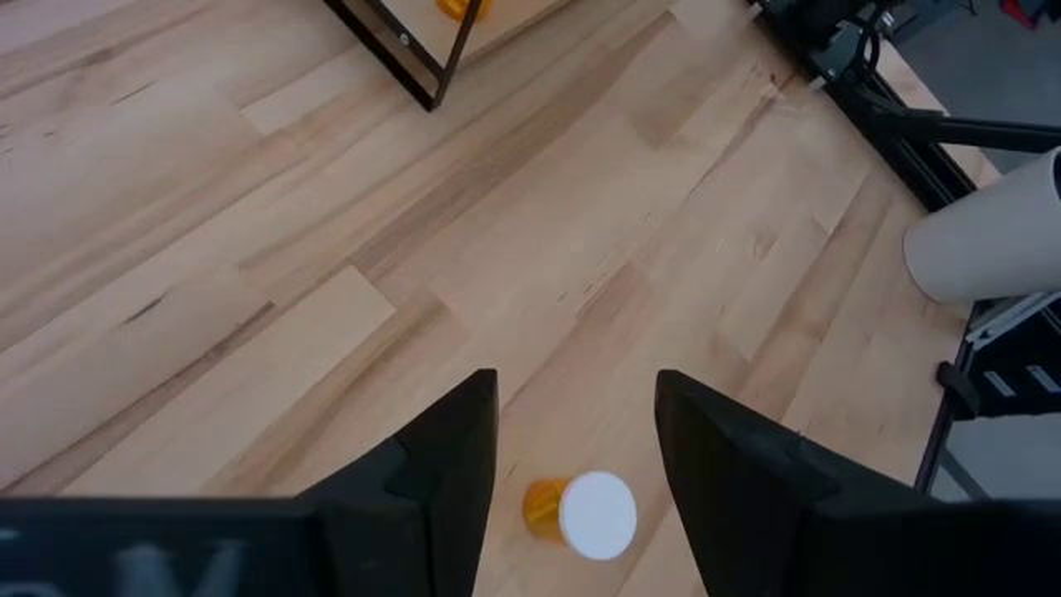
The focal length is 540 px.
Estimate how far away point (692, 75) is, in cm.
52.3
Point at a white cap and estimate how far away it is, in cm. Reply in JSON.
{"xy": [599, 508], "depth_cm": 29.1}
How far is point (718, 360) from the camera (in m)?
0.437
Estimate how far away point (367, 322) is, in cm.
33.4
